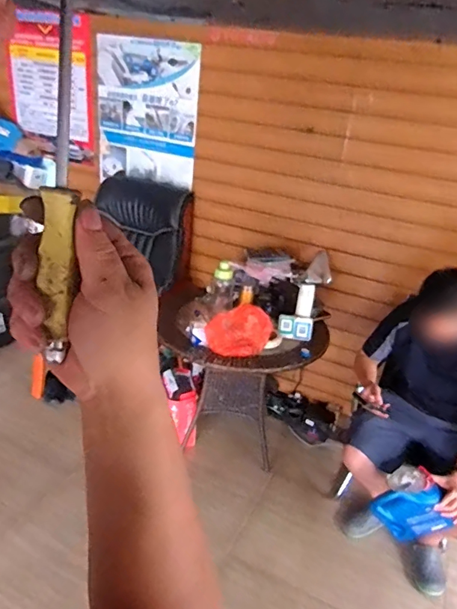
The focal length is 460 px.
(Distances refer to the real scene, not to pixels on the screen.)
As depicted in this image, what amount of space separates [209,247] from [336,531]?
160.4 cm

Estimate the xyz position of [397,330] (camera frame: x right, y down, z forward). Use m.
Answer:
(0.700, 0.111, 1.873)

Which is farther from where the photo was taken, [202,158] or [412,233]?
[202,158]

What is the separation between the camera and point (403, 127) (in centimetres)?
202.1

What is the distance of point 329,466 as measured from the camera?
7.972 feet

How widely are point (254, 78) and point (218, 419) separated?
1.72 metres

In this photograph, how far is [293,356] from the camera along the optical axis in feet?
6.12

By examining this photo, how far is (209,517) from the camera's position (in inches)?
84.35

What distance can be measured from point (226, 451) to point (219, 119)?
1729 mm

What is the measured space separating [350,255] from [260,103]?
856 mm

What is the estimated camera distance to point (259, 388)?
2.35 m

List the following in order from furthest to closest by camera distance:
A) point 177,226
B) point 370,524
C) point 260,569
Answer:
1. point 177,226
2. point 370,524
3. point 260,569

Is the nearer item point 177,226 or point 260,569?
point 260,569

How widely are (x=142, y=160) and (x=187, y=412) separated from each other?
1.46 meters

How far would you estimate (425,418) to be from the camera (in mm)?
1811

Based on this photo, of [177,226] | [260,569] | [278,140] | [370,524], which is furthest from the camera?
[177,226]

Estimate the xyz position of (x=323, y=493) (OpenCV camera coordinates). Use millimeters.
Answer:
(467, 935, 2193)

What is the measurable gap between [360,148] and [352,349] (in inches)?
41.79

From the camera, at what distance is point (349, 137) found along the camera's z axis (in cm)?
214.6

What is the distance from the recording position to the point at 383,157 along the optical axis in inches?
82.93

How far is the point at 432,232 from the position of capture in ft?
6.91

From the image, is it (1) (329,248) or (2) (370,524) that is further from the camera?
(1) (329,248)

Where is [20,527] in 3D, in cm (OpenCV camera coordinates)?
(-86.6, 93.1, 186.9)
